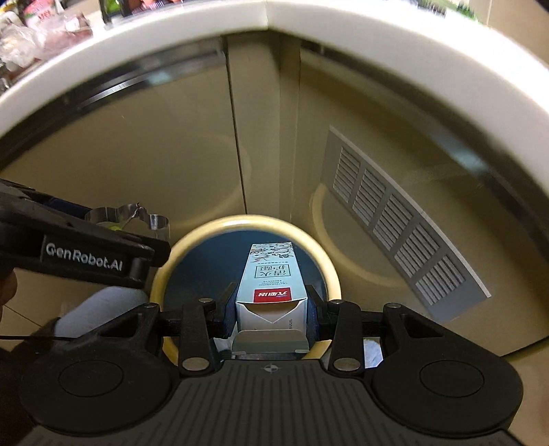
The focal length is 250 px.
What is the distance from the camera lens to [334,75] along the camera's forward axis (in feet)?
0.700

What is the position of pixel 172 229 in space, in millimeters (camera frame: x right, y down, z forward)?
(-168, 0, 418)

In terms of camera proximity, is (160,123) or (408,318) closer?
(408,318)

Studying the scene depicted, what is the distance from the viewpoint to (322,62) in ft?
0.713

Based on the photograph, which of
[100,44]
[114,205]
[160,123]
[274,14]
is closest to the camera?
[100,44]

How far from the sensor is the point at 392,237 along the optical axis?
24.7 centimetres

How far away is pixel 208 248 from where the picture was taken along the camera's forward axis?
0.460 m

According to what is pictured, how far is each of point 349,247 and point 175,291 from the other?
0.300 m

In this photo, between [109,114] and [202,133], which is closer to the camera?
[109,114]

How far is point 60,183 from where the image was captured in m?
0.240

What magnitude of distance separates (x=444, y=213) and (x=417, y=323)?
0.139 m

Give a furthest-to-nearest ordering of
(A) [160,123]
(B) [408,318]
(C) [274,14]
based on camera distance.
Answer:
(A) [160,123]
(C) [274,14]
(B) [408,318]

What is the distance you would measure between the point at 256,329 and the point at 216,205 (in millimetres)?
338

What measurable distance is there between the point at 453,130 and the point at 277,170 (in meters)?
0.329

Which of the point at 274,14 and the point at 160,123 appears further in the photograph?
the point at 160,123

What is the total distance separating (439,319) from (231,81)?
1.185ft

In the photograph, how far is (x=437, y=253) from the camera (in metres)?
0.194

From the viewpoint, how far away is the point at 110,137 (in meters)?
0.245

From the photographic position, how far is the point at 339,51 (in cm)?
18.5

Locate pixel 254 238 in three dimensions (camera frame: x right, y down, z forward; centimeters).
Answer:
(-3.0, 1.7, 46.6)

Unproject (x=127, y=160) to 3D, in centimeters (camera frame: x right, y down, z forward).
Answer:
(-18.2, -8.7, 28.1)

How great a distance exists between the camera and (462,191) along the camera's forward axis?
0.484 ft

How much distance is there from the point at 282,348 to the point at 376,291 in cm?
24.5
